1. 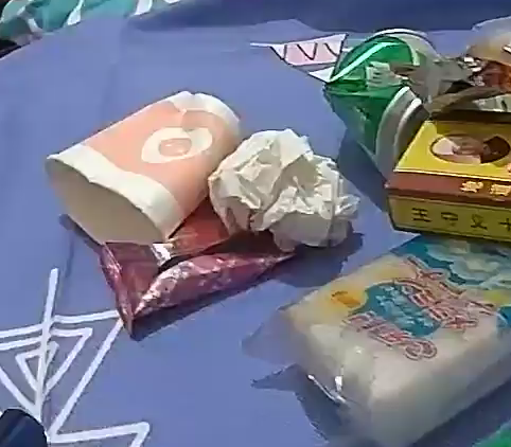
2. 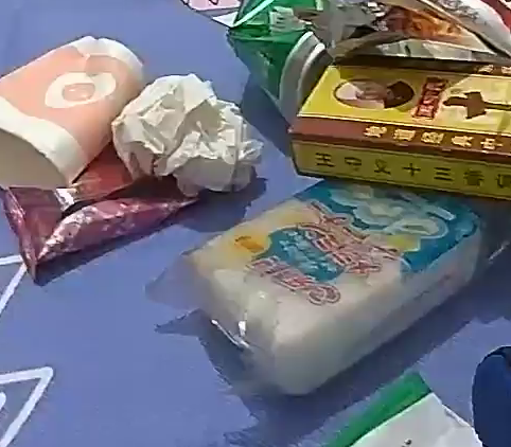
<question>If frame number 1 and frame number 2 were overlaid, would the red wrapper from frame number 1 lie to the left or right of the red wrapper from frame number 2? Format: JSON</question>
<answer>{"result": "right"}</answer>
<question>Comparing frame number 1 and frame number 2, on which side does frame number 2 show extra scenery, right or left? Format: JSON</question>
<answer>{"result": "right"}</answer>
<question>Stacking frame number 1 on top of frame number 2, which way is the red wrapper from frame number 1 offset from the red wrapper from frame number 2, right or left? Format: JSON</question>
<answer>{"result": "right"}</answer>
